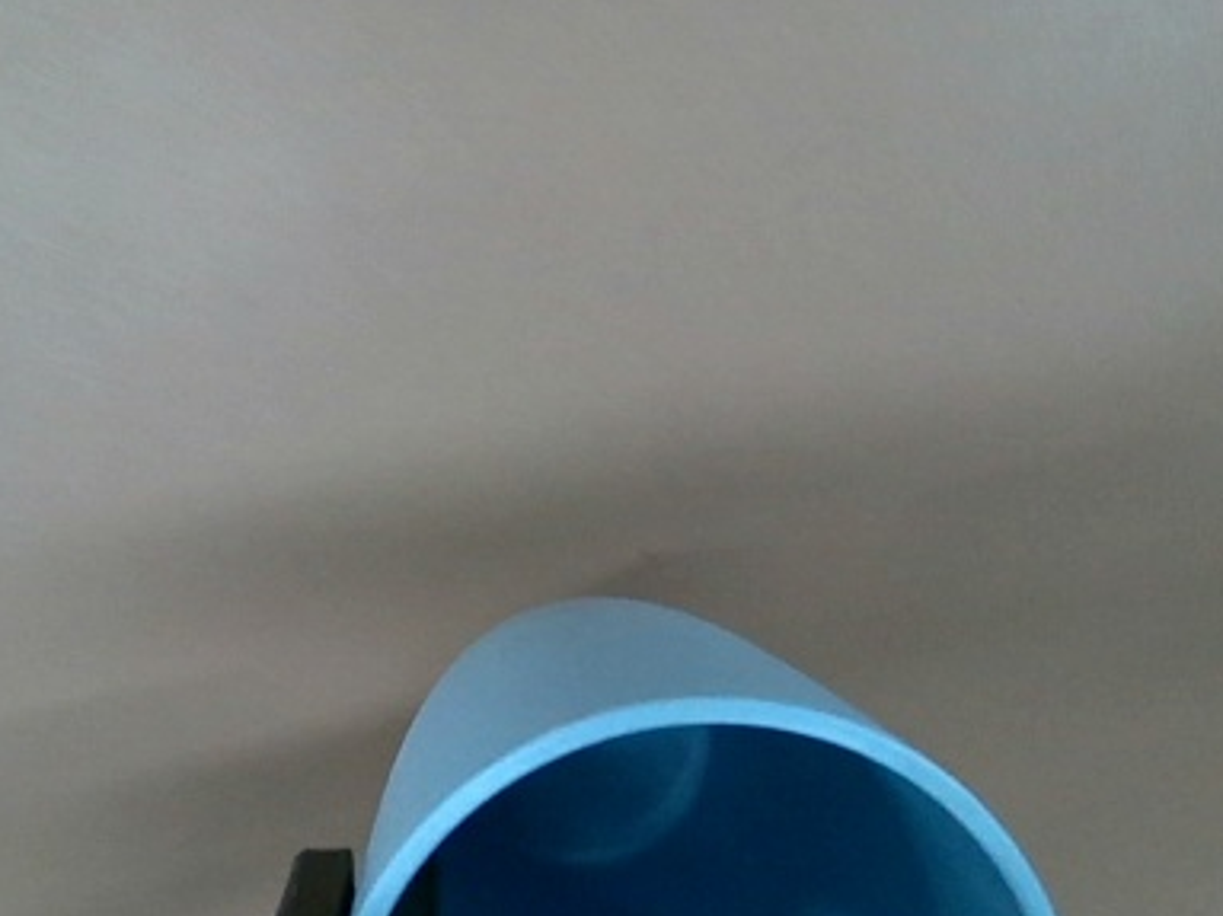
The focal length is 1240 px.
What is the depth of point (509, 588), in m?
0.295
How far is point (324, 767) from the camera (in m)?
0.299
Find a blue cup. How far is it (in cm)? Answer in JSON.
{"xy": [659, 825], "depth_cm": 24.8}
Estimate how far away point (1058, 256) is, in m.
0.289
